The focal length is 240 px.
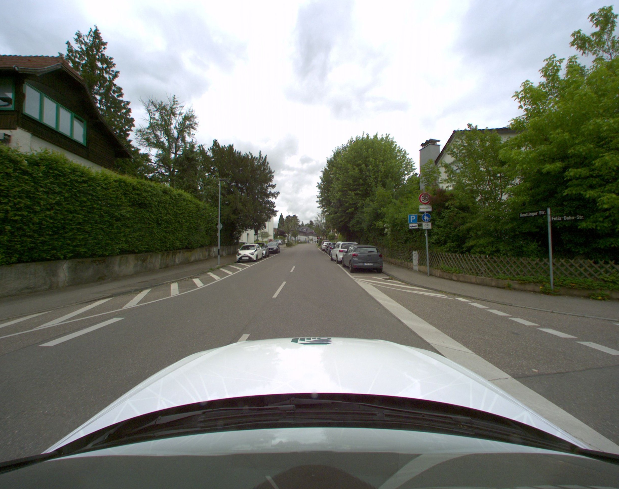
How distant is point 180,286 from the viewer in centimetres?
973

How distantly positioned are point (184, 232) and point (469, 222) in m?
16.3

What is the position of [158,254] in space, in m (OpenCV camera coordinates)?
(-8.84, 0.61, 14.17)

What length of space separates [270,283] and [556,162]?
35.9ft

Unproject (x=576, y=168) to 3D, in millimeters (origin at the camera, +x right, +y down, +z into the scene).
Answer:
(8237, -2314, 7598)

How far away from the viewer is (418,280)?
1049cm

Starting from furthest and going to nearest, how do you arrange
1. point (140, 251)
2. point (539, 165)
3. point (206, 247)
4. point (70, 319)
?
point (206, 247)
point (140, 251)
point (539, 165)
point (70, 319)

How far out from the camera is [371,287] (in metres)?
9.11

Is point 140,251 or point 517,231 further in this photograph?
point 140,251

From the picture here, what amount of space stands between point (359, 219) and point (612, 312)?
2185 centimetres

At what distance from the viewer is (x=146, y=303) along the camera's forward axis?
6.93 meters

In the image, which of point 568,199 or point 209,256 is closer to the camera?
point 568,199

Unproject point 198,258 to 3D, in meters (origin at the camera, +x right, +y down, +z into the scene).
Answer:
(-8.89, 1.09, 19.51)

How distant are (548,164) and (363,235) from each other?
1943 cm

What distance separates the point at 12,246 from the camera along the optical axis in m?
7.47

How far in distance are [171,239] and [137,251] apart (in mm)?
2583

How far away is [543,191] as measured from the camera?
327 inches

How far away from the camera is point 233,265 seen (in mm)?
17369

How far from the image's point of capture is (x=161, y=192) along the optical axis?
13.6 meters

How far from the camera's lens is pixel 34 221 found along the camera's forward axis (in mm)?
7848

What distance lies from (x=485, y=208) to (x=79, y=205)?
1538cm

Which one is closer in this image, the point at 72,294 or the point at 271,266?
the point at 72,294

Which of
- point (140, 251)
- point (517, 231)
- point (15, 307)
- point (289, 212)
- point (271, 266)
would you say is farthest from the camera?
point (289, 212)
